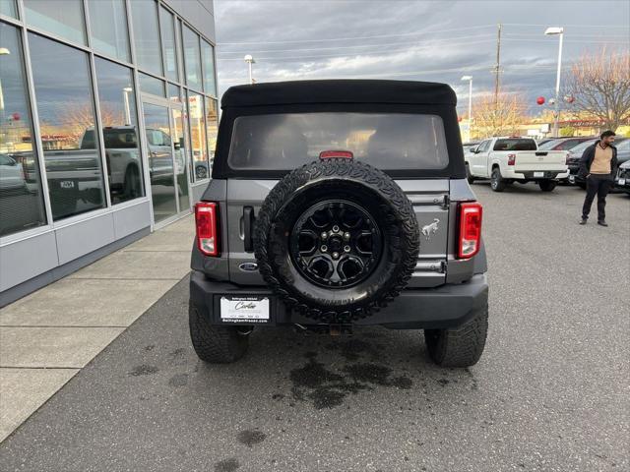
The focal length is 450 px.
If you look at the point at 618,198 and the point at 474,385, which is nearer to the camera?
the point at 474,385

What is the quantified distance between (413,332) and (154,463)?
242 centimetres

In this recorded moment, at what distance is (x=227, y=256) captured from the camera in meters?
2.82

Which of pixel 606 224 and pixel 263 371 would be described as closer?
pixel 263 371

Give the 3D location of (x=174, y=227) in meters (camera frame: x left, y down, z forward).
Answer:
(2.89, -0.17, 9.34)

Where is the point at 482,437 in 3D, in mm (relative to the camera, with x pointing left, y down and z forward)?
(-956, 1147, 2578)

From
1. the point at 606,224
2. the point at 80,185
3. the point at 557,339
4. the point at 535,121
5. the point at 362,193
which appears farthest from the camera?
the point at 535,121

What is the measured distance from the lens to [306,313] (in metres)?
2.51

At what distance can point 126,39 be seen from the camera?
826 centimetres

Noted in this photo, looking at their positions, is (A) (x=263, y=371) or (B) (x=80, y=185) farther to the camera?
(B) (x=80, y=185)

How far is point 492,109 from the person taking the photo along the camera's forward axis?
159 feet

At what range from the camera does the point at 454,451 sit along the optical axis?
246 cm

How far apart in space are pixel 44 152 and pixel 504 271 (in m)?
6.12

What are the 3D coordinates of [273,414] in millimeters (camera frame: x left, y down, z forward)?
(261, 1115, 2824)

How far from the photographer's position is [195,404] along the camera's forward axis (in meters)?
2.94

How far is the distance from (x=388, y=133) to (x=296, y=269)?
1070mm

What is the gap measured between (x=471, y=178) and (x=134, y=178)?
49.4 feet

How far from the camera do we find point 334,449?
249 centimetres

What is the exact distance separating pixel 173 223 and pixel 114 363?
6.63m

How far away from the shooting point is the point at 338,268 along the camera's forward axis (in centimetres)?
251

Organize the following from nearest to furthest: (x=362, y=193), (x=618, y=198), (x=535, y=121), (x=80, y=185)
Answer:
(x=362, y=193) < (x=80, y=185) < (x=618, y=198) < (x=535, y=121)

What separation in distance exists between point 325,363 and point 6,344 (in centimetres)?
273

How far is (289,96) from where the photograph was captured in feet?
9.41
